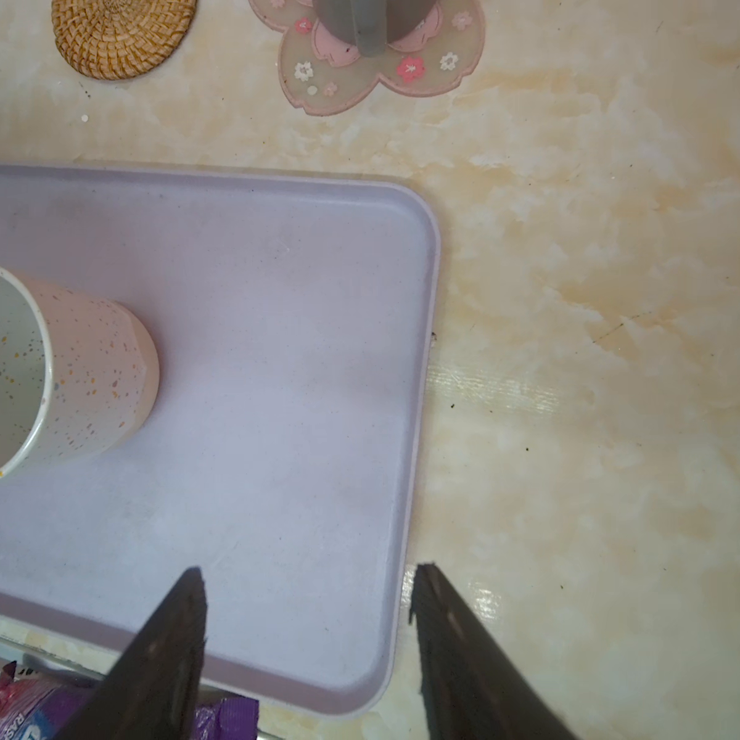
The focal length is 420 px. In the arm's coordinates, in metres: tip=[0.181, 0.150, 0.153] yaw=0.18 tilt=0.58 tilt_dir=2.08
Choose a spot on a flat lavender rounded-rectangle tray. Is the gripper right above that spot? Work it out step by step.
Flat lavender rounded-rectangle tray: pixel (288, 333)
Spot straight below the gripper: (358, 471)
Offset right in the image ≈ -0.040 m
Offset up in the image ≈ 0.074 m
Image right, in the arm's axes = (cos(yaw), sin(yaw)) = (cos(0.18), sin(0.18)) = (0.984, 0.179)
Image up, in the arm's axes = (-sin(yaw), cos(yaw)) = (-0.179, 0.984)
Move = offset right × image right + offset up × image up = -0.040 × (0.984, 0.179) + 0.074 × (-0.179, 0.984) = (-0.053, 0.066) m
Target = tip + move = (0.181, 0.150) + (-0.053, 0.066) = (0.128, 0.216) m
Distance to move = √((-0.053)² + 0.066²) = 0.085 m
Lined up (within 0.02 m)? 0.085 ≥ 0.02, so no
